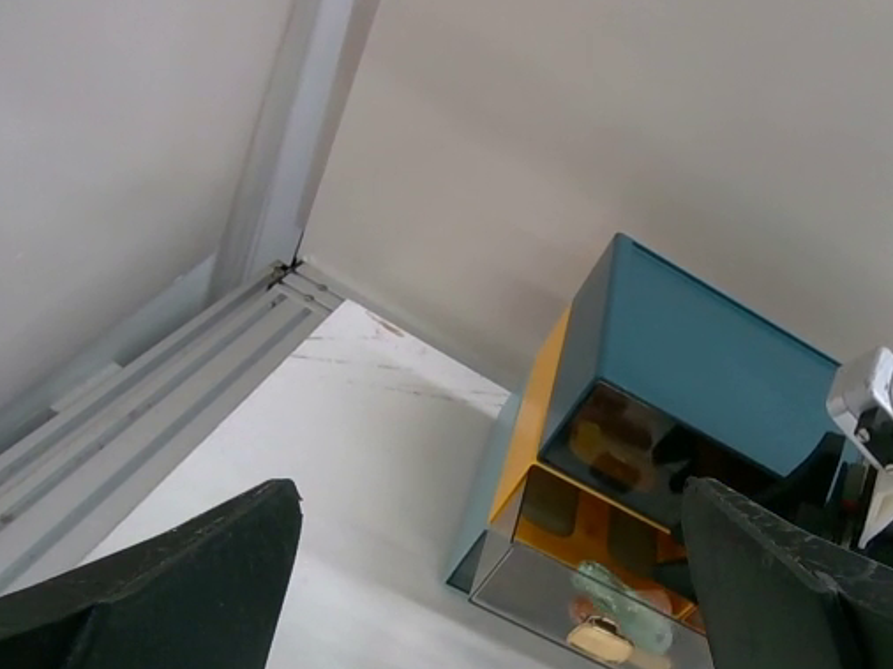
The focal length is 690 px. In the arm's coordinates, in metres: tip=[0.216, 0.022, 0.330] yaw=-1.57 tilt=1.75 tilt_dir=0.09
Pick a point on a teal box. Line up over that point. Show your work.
Teal box: pixel (678, 385)
Going straight down, the gripper lands: below the picture
Offset right in the picture: about 0.169 m
Offset up in the picture: about 0.249 m
Picture right, in the arm's axes = (cos(yaw), sin(yaw)) = (cos(-1.57), sin(-1.57)) = (0.001, -1.000)
Picture up, in the arm's axes = (-sin(yaw), cos(yaw)) = (1.000, 0.001)
Move = offset right * picture right + offset up * picture up = 0.169 * (0.001, -1.000) + 0.249 * (1.000, 0.001) = (0.249, -0.169) m
Goal = tip + move = (0.216, 0.022) + (0.249, -0.169) = (0.465, -0.147) m
Length of the move = sqrt(0.249^2 + (-0.169)^2) = 0.301 m
Lined up already (within 0.02 m)? 0.301 >= 0.02, so no
